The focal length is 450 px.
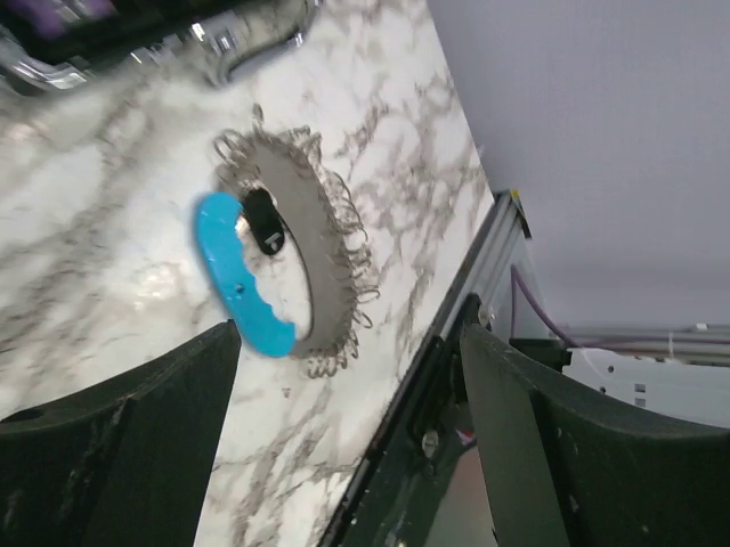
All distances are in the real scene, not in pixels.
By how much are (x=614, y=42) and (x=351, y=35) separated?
0.979ft

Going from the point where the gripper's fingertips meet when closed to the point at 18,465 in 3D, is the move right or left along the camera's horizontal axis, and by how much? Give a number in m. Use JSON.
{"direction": "left", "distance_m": 0.039}

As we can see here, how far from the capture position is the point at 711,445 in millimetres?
43

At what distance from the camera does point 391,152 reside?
1.395ft

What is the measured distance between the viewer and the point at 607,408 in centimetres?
8.1

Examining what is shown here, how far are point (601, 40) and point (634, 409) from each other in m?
0.531

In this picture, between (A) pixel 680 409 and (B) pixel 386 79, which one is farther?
(B) pixel 386 79

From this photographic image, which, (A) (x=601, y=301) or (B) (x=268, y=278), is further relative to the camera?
(A) (x=601, y=301)

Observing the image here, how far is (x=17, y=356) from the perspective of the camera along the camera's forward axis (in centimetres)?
19.3

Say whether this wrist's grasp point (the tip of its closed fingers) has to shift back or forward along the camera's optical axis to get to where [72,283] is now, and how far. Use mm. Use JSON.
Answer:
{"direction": "forward", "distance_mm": 61}

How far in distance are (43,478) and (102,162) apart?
202 mm

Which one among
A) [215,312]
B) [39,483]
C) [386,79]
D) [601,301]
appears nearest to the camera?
[39,483]

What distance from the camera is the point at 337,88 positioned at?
1.200 feet

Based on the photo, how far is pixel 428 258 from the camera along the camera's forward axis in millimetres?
474

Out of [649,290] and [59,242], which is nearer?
[59,242]

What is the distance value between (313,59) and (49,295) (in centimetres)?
25.0

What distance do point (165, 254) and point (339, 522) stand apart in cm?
25.7

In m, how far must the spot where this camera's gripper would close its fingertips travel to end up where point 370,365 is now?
0.247

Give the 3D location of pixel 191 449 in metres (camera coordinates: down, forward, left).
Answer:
(0.043, 0.111, 0.044)

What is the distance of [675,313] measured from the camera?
2.225ft

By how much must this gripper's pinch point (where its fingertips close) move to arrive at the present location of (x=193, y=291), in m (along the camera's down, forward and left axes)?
(-0.012, 0.111, 0.096)

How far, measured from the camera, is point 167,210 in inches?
9.77

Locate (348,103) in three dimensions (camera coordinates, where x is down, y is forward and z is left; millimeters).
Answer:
(-149, 377, 17)

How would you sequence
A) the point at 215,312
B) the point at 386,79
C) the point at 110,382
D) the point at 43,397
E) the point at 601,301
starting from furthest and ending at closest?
the point at 601,301, the point at 386,79, the point at 215,312, the point at 43,397, the point at 110,382

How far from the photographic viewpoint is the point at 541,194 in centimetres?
64.4

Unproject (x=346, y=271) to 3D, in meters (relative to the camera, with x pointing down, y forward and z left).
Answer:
(-0.006, 0.363, 0.018)

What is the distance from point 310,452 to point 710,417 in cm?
27.3
